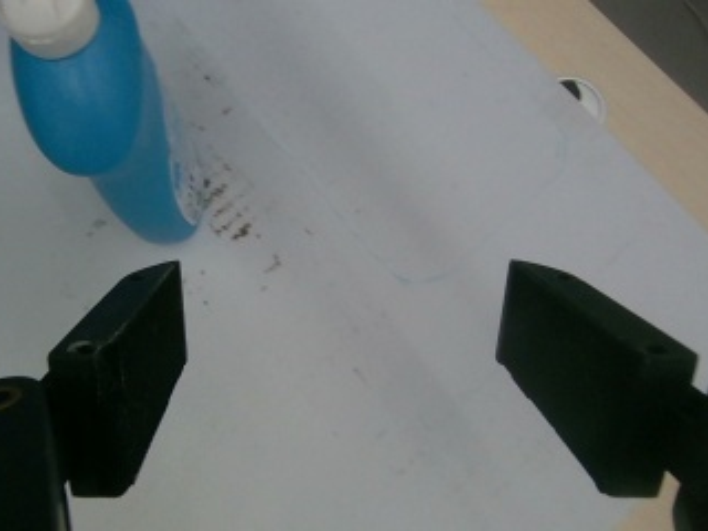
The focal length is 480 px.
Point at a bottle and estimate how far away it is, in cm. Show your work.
Pixel: (85, 80)
Endpoints: (36, 141), (158, 89)
Apparent span = sqrt((158 - 36)^2 + (141 - 89)^2) = 133 px
Real span: about 5.5 cm
Depth = focal length * real span / apparent span = 480 * 5.5 / 133 = 19.8 cm
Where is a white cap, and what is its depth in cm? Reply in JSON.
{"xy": [49, 25], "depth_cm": 16.5}
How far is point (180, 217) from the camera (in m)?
0.301
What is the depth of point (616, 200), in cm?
35.7
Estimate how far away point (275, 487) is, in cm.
31.4
